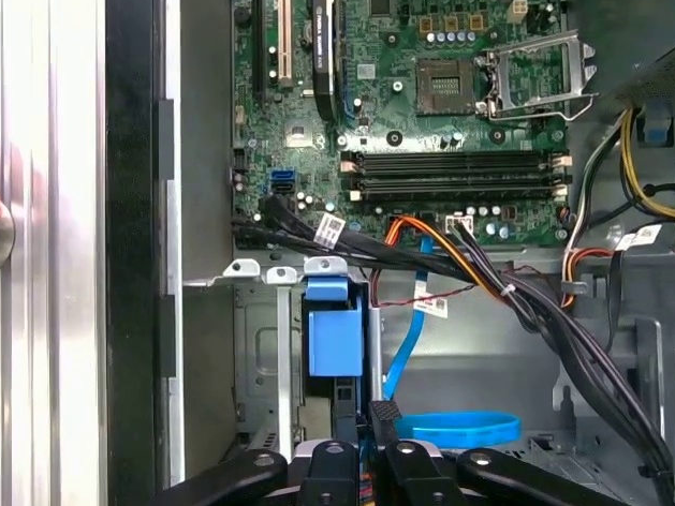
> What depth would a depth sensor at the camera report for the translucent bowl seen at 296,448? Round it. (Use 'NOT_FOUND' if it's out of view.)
NOT_FOUND
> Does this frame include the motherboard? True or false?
true
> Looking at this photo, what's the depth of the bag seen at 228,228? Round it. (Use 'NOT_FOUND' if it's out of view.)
NOT_FOUND
